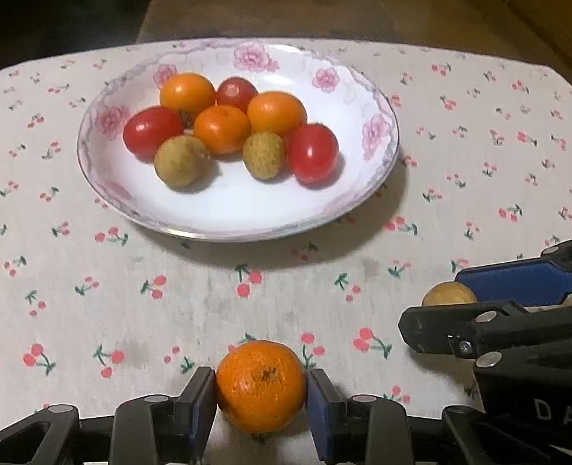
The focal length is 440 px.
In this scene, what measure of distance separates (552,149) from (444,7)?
1.06m

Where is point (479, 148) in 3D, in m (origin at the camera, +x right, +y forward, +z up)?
(0.140, 0.293, 0.063)

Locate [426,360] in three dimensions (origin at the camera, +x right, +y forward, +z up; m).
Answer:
(0.068, 0.196, -0.060)

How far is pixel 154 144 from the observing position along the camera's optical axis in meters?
0.24

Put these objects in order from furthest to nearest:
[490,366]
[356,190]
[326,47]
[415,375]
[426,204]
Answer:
[326,47], [426,204], [356,190], [415,375], [490,366]

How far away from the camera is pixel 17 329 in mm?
189

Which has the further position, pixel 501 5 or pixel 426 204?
pixel 501 5

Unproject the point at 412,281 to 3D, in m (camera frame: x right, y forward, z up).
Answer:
(0.066, 0.222, -0.025)

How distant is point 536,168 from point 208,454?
0.943 feet

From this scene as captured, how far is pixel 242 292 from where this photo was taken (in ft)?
0.70

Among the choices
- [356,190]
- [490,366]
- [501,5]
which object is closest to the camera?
[490,366]

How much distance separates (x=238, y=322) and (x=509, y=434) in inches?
5.56

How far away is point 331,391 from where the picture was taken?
124 millimetres

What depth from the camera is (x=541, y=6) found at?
2.701ft

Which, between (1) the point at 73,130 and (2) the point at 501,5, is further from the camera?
(2) the point at 501,5

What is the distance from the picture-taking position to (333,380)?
18.8 cm

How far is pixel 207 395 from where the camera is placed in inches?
4.88

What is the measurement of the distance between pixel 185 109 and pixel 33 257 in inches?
5.00

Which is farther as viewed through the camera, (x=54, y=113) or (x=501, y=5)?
(x=501, y=5)

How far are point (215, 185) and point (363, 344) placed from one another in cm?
12.0

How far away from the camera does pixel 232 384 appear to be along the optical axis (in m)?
0.14

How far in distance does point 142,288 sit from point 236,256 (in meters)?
0.05

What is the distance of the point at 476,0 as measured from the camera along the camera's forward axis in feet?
3.66
